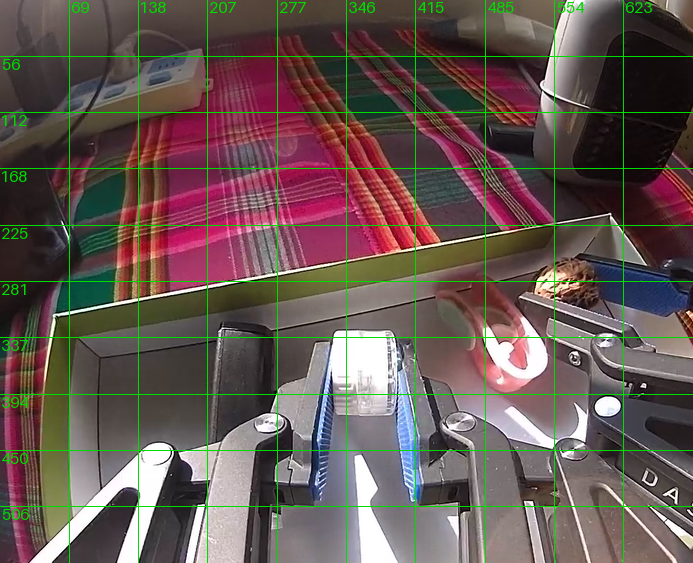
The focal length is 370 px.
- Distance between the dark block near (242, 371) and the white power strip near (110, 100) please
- 25.1 centimeters.
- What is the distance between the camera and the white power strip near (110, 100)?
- 22.0 centimeters.
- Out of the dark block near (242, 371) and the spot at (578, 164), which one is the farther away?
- The spot at (578, 164).
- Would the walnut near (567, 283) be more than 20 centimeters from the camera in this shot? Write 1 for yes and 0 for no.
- 0
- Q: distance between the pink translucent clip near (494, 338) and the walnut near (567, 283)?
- 3.7 centimeters.
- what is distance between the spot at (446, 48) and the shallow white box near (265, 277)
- 35.9 centimeters.
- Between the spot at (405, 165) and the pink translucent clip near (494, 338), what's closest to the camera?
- The pink translucent clip near (494, 338).
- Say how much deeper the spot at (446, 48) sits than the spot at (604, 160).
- 15.8 centimeters.
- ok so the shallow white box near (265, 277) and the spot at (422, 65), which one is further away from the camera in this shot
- The spot at (422, 65).
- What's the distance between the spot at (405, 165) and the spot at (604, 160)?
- 12.7 centimeters.
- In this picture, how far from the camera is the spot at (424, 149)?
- 21.7 centimeters.
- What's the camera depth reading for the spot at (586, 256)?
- 13.7 centimeters.
